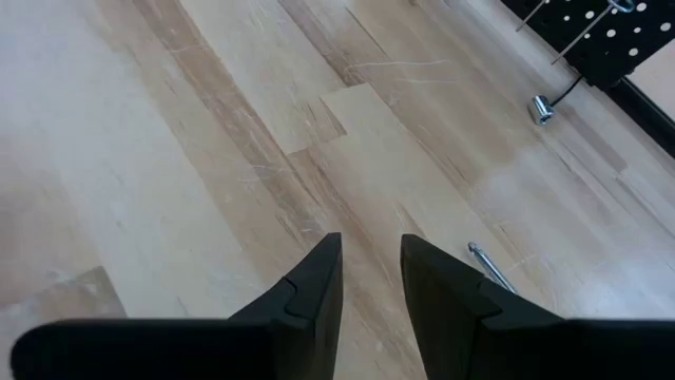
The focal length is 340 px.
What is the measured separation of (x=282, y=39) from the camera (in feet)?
0.738

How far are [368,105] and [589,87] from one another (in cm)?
31.4

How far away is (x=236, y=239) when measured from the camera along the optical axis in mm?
147

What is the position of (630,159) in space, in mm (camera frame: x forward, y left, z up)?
(331, -281, 30)

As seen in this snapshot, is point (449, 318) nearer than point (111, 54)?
Yes

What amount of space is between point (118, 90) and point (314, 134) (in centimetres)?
9.8

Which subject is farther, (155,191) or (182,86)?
(182,86)

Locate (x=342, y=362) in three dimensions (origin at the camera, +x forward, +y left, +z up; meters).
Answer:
(0.137, 0.000, -0.069)

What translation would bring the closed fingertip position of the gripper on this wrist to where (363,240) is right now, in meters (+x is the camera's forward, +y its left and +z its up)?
(0.061, 0.000, -0.006)

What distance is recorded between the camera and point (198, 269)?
0.441 feet

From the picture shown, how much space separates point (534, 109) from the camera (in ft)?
0.970

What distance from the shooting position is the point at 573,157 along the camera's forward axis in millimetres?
290

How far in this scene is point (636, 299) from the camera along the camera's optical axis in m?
0.226

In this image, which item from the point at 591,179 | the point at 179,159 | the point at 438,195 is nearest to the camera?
the point at 179,159

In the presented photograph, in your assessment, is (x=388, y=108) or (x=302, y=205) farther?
(x=388, y=108)

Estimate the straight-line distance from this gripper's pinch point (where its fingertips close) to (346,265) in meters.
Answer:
0.054

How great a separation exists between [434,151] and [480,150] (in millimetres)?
44

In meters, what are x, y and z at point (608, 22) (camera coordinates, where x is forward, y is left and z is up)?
(0.304, -0.238, 0.151)

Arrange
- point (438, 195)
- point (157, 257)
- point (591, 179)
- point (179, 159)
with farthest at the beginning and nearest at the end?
point (591, 179)
point (438, 195)
point (179, 159)
point (157, 257)

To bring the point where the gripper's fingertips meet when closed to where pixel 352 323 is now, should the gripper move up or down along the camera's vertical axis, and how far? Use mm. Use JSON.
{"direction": "down", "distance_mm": 38}

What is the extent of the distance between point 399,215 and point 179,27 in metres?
0.165

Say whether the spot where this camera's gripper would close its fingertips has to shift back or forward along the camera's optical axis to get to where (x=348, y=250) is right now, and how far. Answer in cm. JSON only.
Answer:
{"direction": "forward", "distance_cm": 5.5}

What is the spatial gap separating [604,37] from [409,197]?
0.898ft

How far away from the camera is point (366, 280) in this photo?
159 millimetres

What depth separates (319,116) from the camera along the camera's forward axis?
20.2cm

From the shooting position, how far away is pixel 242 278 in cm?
13.9
